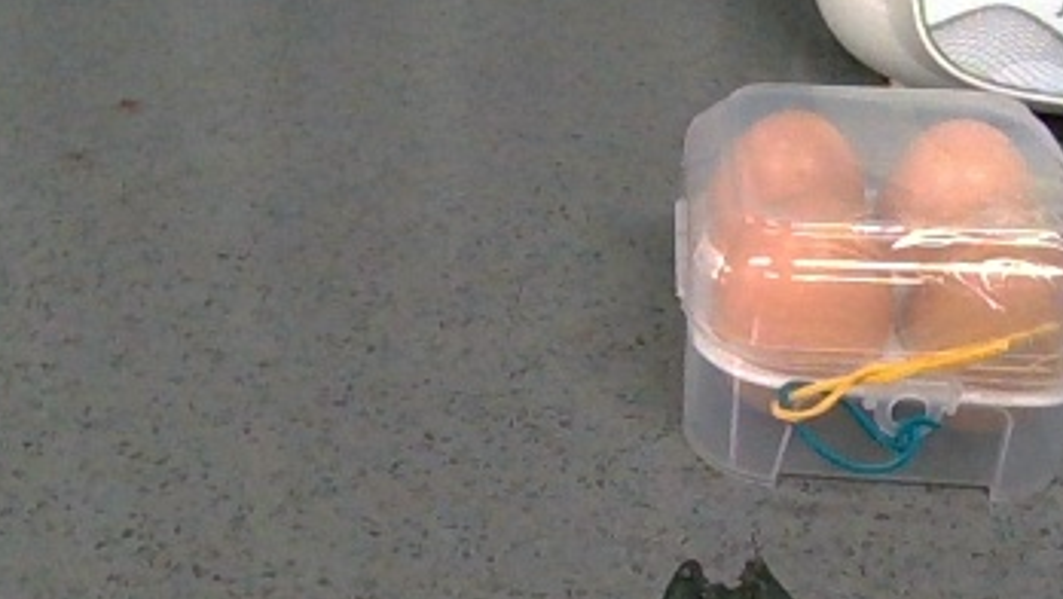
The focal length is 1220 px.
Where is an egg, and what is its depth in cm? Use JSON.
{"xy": [801, 301], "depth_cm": 27.2}
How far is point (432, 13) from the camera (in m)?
0.56
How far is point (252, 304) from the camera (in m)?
0.35
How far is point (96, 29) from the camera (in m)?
0.53
